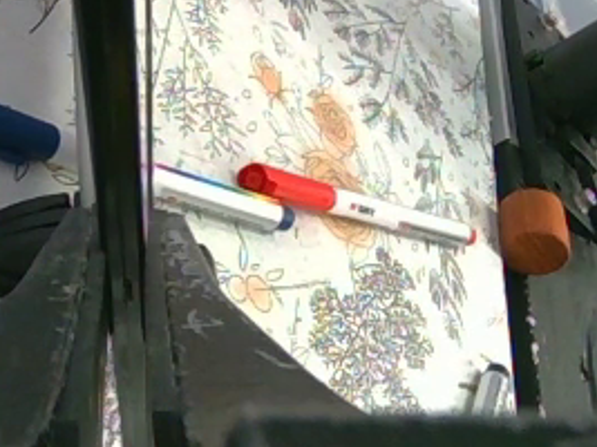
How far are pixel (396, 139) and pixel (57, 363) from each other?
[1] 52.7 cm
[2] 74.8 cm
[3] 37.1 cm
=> 3
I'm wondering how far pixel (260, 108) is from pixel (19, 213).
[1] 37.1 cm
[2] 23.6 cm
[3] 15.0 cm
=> 3
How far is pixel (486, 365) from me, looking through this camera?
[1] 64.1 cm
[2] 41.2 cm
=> 2
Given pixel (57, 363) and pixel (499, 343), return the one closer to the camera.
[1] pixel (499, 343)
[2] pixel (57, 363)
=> 2
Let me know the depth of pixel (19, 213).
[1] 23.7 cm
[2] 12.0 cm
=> 1
